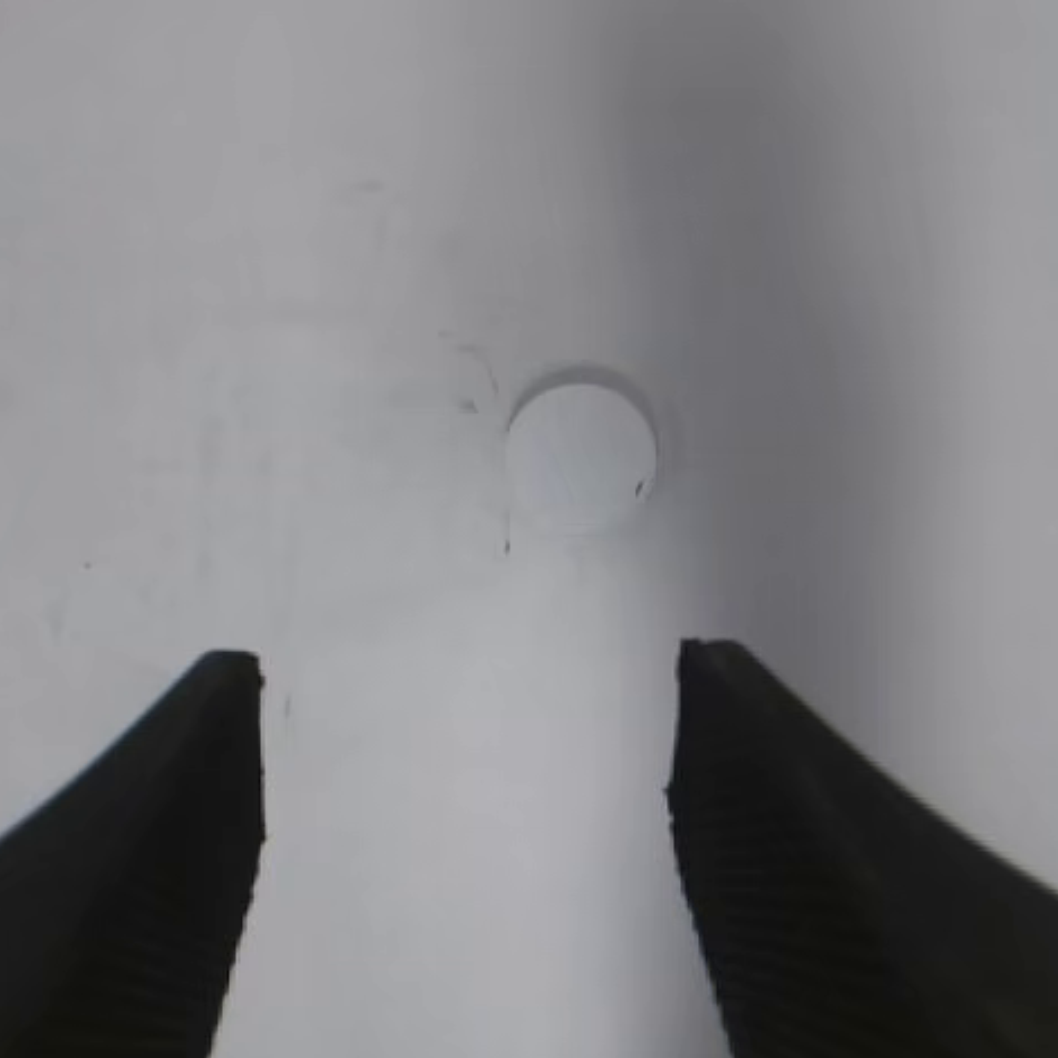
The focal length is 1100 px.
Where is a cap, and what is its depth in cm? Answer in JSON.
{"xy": [582, 450], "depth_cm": 27.8}
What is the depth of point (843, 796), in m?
0.087
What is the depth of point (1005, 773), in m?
0.275
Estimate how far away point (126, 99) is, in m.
0.285
